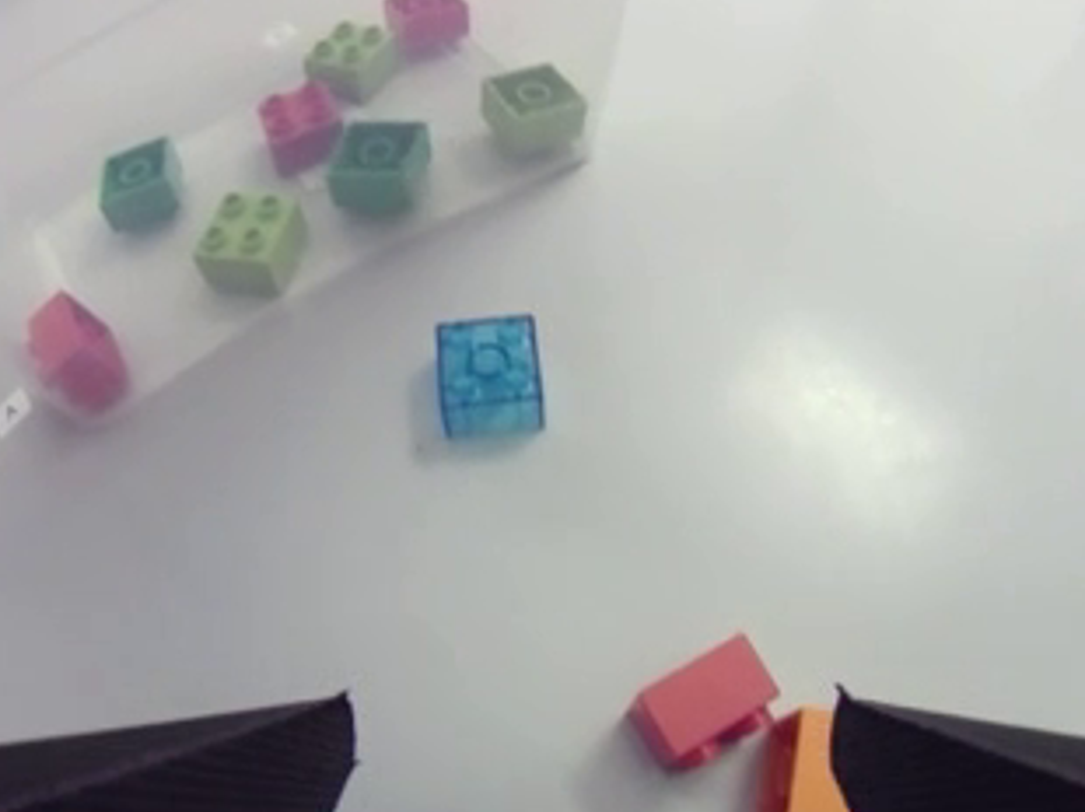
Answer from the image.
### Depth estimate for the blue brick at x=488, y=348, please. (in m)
Close to 0.241 m.

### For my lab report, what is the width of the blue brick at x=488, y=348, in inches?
Roughly 1.2 in.

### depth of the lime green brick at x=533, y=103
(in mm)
It's about 247 mm away.

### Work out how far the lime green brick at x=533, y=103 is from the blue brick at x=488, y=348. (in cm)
9.1 cm

